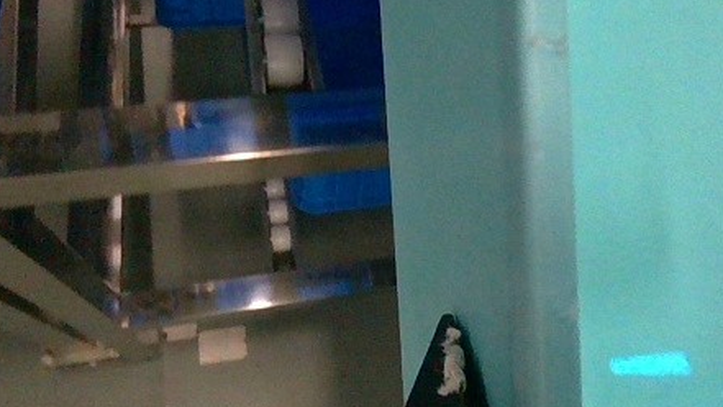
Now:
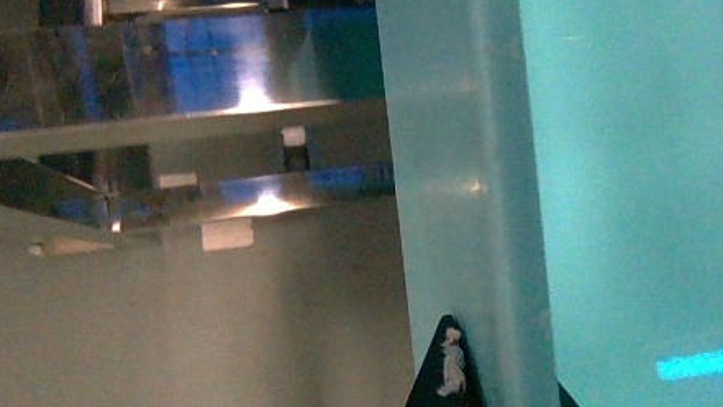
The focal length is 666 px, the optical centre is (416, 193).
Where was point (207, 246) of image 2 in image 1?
[203, 360]
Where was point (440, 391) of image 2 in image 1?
on the gripper
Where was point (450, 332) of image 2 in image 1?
on the gripper
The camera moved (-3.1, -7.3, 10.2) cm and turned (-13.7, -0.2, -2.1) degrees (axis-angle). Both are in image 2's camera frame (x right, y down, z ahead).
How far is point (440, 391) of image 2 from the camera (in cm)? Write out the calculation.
Match in image 1: it moves with the camera, so can't triangulate
Depth ≈ 7.6 cm
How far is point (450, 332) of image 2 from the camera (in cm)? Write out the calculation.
Match in image 1: it moves with the camera, so can't triangulate
Depth ≈ 8.7 cm
